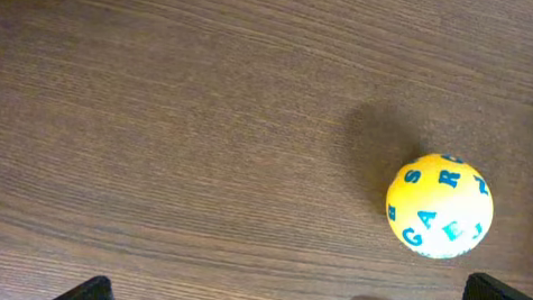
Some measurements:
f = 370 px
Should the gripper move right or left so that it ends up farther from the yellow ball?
Left

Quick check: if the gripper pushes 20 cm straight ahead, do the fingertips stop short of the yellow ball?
No

